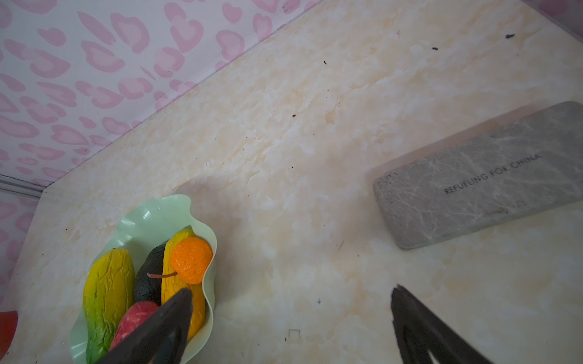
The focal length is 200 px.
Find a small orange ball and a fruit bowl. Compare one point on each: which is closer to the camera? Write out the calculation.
Small orange ball: at (191, 255), depth ≈ 22.8 cm
Fruit bowl: at (150, 224), depth ≈ 29.9 cm
Depths: 22.8 < 29.9
Closer to the camera: small orange ball
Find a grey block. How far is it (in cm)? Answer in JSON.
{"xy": [513, 173], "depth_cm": 15.7}
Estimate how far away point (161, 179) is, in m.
0.398
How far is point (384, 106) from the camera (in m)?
0.258
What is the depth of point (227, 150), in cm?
34.9
